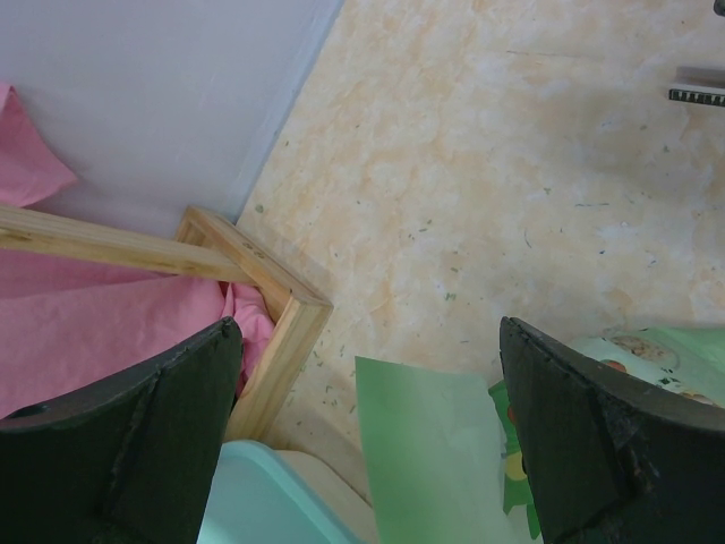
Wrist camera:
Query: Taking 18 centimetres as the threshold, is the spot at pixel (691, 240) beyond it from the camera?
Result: Yes.
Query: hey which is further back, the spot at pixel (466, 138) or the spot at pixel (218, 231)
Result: That's the spot at pixel (218, 231).
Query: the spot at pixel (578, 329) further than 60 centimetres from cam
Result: No.
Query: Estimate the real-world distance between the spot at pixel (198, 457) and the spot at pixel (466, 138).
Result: Straight line: 37.5 centimetres.
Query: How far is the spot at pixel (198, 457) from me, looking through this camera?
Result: That's 11.3 centimetres.
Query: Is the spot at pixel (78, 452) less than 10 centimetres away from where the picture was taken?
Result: Yes.
